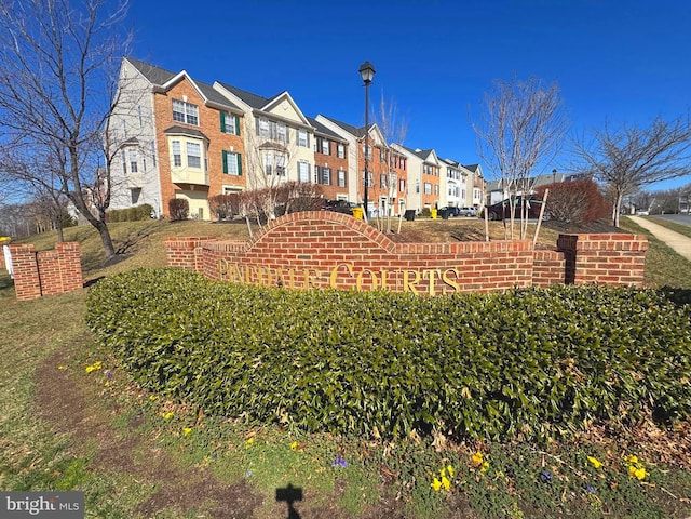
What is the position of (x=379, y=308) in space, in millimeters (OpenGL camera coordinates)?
(283, -408, -2785)

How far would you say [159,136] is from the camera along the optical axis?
22.1 meters

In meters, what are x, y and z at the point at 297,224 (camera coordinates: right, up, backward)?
(-0.57, 0.42, -3.97)

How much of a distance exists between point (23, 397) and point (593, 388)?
520 cm

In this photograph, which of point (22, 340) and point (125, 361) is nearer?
point (125, 361)

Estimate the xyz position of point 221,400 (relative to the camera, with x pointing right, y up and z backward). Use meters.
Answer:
(-0.97, -1.10, -2.62)

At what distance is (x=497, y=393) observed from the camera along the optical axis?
7.30 ft

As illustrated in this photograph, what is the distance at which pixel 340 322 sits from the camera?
8.51 feet

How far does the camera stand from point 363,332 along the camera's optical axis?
243 cm

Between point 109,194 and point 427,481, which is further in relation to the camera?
point 109,194

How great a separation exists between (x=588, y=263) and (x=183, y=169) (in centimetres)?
2459

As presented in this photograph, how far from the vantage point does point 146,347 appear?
292 centimetres

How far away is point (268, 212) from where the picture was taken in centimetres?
1036

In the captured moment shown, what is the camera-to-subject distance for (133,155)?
2336 centimetres

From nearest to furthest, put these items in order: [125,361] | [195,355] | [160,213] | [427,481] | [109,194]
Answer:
[427,481], [195,355], [125,361], [109,194], [160,213]

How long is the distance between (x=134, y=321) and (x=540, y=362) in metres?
3.38

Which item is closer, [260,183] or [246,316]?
[246,316]

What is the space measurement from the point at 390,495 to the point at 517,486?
2.60 feet

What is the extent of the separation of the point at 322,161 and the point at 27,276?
28.6 metres

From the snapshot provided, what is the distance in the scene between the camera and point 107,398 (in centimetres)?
337

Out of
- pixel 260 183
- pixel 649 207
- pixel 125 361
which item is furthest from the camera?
pixel 649 207

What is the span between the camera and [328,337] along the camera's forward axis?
2.37 meters

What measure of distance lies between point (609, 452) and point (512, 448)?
642 millimetres
